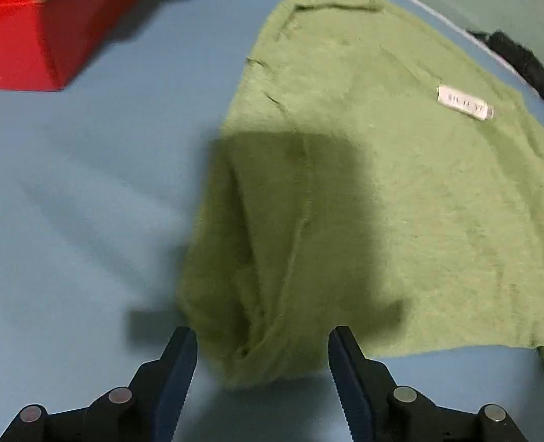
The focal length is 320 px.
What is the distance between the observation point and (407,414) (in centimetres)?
6.4

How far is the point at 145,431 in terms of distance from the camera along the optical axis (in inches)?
2.38

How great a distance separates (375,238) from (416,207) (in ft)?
0.134

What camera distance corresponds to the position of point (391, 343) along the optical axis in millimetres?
164

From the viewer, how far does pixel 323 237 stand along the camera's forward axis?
0.558 feet

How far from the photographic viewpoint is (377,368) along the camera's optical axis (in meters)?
0.085

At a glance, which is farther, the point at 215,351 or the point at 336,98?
the point at 336,98

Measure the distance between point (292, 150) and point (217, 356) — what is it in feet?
0.402

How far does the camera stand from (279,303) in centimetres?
14.9

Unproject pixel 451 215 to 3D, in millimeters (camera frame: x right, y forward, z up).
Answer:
(125, 195, 6)

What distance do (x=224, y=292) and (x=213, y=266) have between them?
0.015 metres

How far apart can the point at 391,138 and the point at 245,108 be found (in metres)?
0.103

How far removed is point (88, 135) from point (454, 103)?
29.5 cm

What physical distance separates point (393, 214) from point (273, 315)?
98mm

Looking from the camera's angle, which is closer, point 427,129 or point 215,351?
point 215,351

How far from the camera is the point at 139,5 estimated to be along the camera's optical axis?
0.237 m

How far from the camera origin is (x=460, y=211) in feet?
0.644

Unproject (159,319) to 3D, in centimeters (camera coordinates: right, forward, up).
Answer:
(-6.1, 15.8, -5.3)

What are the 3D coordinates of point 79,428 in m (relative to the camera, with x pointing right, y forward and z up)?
(-0.051, 0.059, -0.054)

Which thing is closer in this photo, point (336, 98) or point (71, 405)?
point (71, 405)

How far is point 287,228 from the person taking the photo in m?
0.165
